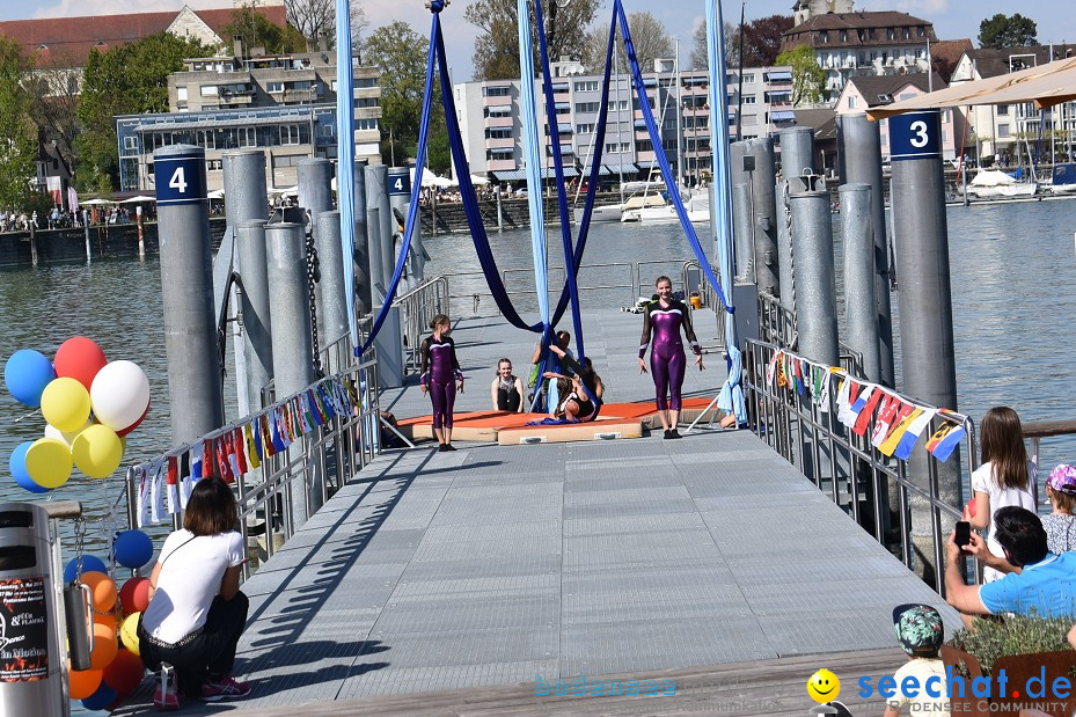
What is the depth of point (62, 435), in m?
11.27
